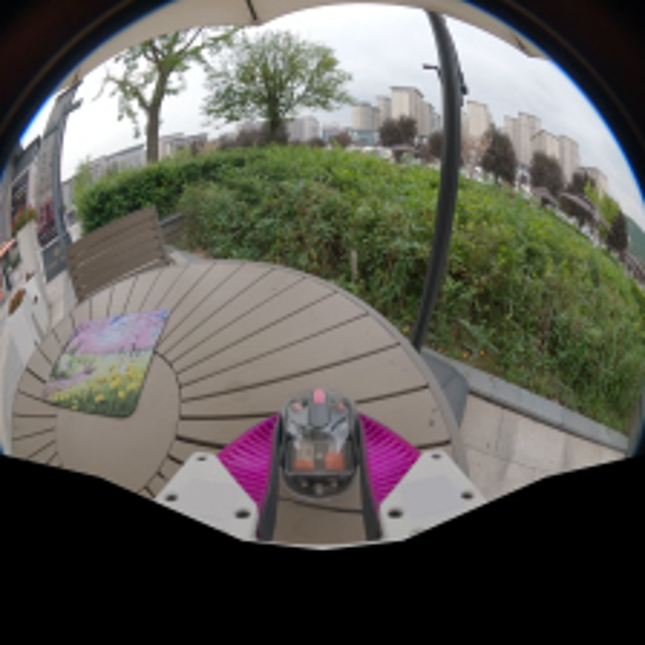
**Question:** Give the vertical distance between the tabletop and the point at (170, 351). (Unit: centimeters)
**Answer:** It's 0cm up.

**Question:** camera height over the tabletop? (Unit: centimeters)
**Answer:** It's 23cm up.

